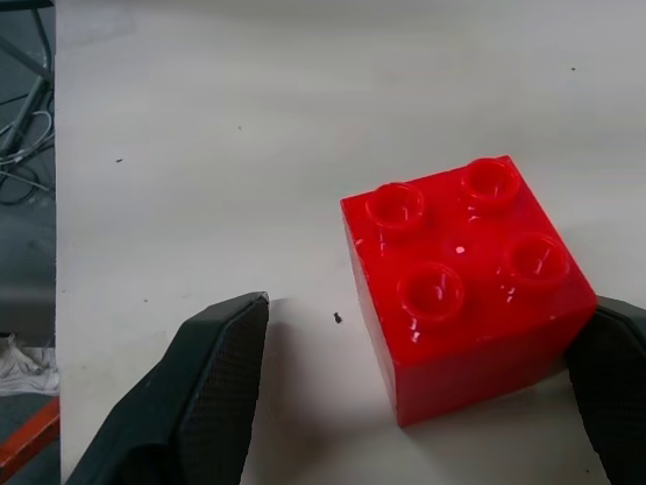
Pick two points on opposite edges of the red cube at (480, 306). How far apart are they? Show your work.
Actual span ≈ 4.3 cm
Opposite edges: (438, 173), (507, 391)
Span in the image = √((507 − 438)² + (391 − 173)²) = 229 px
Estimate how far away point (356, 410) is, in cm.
9.1
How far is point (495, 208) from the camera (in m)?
0.079
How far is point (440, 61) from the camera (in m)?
0.146
